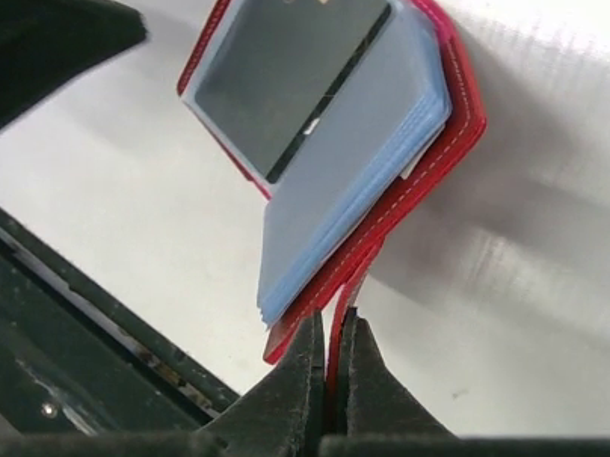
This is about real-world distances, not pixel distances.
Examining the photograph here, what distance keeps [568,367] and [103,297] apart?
260mm

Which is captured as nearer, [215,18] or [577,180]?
[577,180]

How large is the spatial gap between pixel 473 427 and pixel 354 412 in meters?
0.146

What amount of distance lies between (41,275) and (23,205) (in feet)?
0.150

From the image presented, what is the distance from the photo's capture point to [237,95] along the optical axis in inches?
9.53

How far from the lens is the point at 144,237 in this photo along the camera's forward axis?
0.313 metres

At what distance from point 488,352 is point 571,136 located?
0.079 metres

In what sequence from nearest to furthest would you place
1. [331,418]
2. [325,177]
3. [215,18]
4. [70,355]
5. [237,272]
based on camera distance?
1. [331,418]
2. [325,177]
3. [215,18]
4. [237,272]
5. [70,355]

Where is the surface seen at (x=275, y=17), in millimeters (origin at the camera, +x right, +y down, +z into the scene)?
(-10, -78, 224)

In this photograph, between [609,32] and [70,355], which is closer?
[609,32]

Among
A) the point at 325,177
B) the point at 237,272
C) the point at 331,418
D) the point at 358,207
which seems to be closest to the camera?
the point at 331,418

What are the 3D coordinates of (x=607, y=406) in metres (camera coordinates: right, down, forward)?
(0.097, 0.057, 0.179)

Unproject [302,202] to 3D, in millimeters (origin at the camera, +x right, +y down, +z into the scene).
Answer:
(0, -8, 194)

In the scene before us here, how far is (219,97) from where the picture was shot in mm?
249

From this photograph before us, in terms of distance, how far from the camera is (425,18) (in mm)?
189

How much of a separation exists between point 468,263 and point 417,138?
68 mm

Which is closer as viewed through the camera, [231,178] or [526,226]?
[526,226]

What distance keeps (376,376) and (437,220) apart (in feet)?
0.375

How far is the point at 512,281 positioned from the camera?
0.631ft

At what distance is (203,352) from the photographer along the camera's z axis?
301mm

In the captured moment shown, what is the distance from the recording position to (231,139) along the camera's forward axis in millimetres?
248

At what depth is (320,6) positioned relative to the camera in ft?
0.693

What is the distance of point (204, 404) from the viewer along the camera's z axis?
1.019ft
